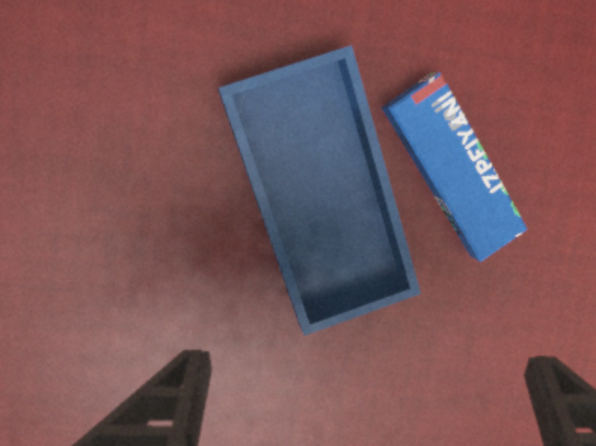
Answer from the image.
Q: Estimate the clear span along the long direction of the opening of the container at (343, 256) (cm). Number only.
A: 6.9
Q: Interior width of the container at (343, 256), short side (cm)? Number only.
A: 3.2
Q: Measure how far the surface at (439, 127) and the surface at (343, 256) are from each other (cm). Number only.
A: 4.8
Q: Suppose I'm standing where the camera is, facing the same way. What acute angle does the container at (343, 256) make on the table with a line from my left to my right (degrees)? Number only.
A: 72
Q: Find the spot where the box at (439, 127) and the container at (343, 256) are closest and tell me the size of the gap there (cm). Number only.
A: 0.6
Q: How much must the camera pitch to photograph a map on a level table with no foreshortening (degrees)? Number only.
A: 13
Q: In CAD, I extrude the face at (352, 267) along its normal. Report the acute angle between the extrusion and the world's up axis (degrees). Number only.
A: 0
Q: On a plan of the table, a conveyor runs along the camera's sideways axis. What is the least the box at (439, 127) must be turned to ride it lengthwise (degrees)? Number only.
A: 56
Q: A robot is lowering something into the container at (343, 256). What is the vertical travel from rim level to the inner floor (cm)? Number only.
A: 1.1
